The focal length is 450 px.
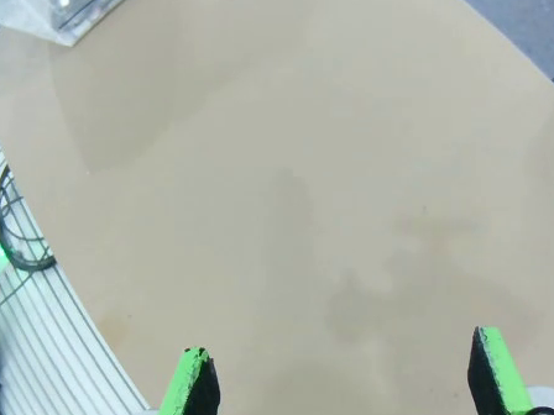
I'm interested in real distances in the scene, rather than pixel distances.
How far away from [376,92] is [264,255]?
22.1 cm

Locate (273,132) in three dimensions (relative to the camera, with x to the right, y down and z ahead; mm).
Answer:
(-4, -85, 506)

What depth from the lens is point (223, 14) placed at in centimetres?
55.8

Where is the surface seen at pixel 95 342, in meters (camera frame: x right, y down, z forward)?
(-0.294, 0.212, 0.661)

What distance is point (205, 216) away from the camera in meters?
0.50

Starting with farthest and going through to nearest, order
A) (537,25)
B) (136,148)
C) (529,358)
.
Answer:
(537,25) → (136,148) → (529,358)

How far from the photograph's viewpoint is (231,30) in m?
0.55

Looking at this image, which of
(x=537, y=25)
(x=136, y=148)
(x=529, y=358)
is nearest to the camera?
(x=529, y=358)

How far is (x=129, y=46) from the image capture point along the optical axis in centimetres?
57.7

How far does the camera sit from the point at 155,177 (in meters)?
0.52

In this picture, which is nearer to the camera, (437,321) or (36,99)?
(437,321)

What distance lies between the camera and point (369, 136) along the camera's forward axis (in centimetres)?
48.1

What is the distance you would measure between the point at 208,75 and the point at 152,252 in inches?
8.87

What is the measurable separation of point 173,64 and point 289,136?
190mm

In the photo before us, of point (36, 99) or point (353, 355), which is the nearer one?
point (353, 355)

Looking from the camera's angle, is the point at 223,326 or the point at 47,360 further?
the point at 47,360

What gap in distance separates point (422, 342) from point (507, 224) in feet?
0.50

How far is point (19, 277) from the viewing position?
28.40 inches

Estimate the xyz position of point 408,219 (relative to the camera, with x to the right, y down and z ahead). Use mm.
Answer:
(136, 11, 451)

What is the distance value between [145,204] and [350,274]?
0.827 feet

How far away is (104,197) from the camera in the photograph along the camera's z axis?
21.03 inches

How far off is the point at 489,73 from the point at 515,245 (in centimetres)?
19.2

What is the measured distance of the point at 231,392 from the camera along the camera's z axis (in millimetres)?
455
